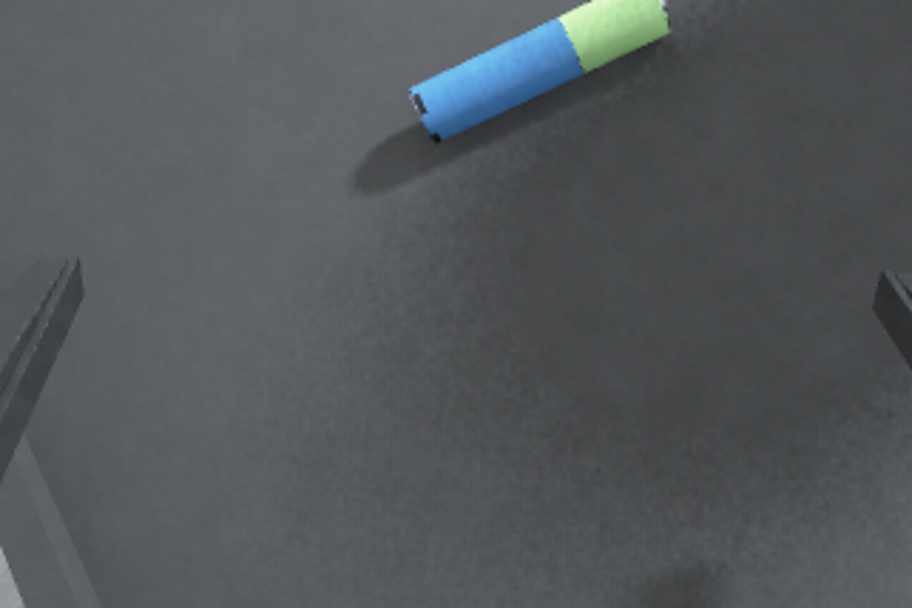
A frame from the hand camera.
**Question:** Are you pointing at the tray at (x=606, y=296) closely enough that the miss is under 2 cm? (yes/no)
**Answer:** No.

**Question:** The battery: left or right of the hand?
**Answer:** Right, that's it.

**Question:** how far to strafe and how far to raise or lower to aim at the spot at (x=174, y=311)
**Answer:** Move the gripper 4.8 cm left and 4.1 cm down.

